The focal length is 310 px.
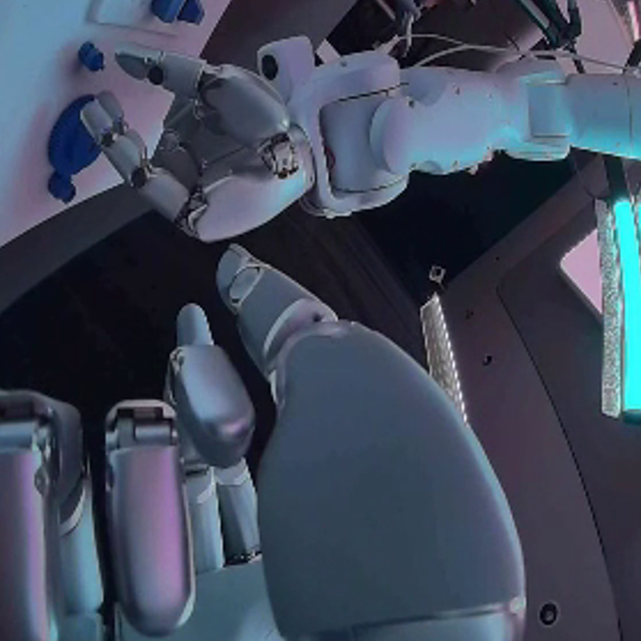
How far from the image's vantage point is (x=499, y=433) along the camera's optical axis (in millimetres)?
1675

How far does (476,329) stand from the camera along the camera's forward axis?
2355 millimetres

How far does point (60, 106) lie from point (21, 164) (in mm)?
47

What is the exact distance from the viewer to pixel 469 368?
2.178 meters

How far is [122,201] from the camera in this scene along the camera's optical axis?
36.9 centimetres

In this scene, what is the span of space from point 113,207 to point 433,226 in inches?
111.45

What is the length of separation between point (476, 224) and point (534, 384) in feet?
4.803

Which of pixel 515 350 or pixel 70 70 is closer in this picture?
pixel 70 70

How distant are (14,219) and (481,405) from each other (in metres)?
2.237

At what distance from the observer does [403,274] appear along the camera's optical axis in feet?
9.880

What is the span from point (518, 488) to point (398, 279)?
1881mm

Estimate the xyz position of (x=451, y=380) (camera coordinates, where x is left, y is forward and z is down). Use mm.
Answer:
(-1008, 2256, 339)

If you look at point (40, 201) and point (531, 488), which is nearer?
point (40, 201)

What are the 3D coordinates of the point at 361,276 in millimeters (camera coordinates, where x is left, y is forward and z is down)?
(-275, 2058, -232)

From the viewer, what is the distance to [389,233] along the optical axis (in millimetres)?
2850

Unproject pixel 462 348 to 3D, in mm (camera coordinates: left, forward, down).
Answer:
(-1141, 2357, 148)

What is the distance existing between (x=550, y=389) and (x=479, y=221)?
60.86 inches

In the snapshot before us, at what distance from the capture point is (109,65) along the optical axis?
0.187 m

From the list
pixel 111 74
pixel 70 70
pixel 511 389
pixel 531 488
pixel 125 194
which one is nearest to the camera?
pixel 70 70

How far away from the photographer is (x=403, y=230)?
283.2cm

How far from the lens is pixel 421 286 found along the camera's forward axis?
9.974 feet

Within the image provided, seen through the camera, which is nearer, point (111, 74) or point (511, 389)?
point (111, 74)

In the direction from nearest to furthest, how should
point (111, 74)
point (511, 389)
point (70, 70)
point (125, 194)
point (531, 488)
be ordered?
point (70, 70) → point (111, 74) → point (125, 194) → point (531, 488) → point (511, 389)
